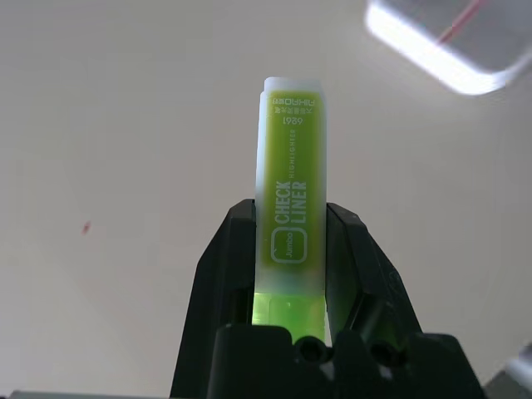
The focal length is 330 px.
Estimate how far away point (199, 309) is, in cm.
7.3
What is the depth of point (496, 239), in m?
0.16
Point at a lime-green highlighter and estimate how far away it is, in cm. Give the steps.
Position in the image: (288, 301)
Edge pixels: (256, 209), (325, 209)
Span in the image = 325 - 256 = 69 px
True span ≈ 2.3 cm
Depth = focal length × true span / span in the image = 330 × 2.3 / 69 = 11.0 cm
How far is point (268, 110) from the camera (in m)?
0.11
